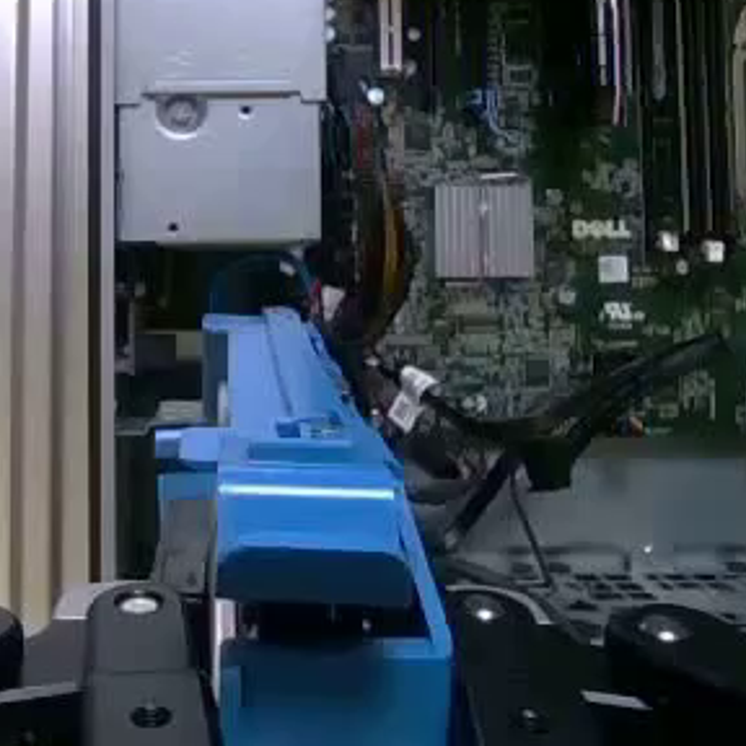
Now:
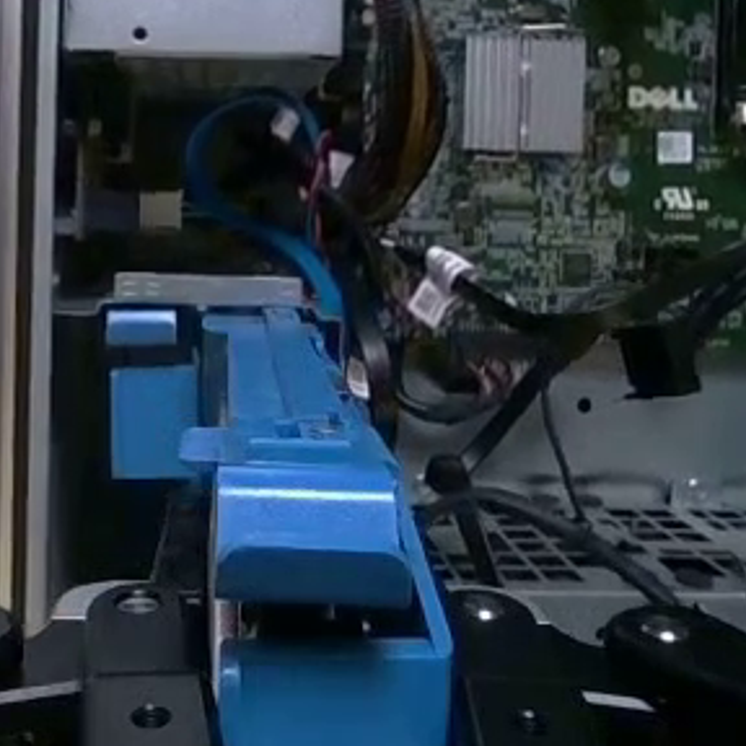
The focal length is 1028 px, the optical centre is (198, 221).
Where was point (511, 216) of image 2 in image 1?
[480, 330]
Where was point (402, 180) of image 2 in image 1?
[381, 311]
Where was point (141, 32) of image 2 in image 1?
[174, 226]
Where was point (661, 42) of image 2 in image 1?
[597, 183]
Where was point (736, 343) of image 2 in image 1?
[676, 430]
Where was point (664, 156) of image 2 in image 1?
[604, 276]
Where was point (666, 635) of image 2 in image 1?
on the gripper
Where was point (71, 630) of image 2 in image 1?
on the gripper
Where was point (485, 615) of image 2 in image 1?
on the gripper
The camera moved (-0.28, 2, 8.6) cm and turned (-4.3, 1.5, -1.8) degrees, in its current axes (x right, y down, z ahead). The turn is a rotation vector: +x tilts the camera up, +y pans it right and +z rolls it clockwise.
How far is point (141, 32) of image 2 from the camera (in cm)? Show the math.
Match in image 1: (174, 226)
Lens distortion: small
Without the rotation = (174, 226) rotated by (4.3, -1.5, 1.8) degrees = (148, 148)
Shift in y = 148 − 32 = 116 px
Pixels from centre = 148 − 221 = -73 px
Depth = (focal length × move down − pixels from centre × move ahead) ÷ shift = (1028 × 2 − (-73) × 8.6) ÷ 116 = (2056 − (-627.8)) ÷ 116 = 2683.8 ÷ 116 = 23.1 cm
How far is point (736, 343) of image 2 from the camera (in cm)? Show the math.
Match in image 1: (676, 430)
Lens distortion: small
Without the rotation = (676, 430) rotated by (4.3, -1.5, 1.8) degrees = (632, 363)
Shift in x = 632 − 736 = -104 px
Pixels from centre = 632 − 198 = 434 px
Depth = (focal length × move right − pixels from centre × move ahead) ÷ shift = (1028 × (-0.28) − 434 × 8.6) ÷ (-104) = (-287.84 − 3732.4) ÷ (-104) = -4020.24 ÷ (-104) = 38.7 cm
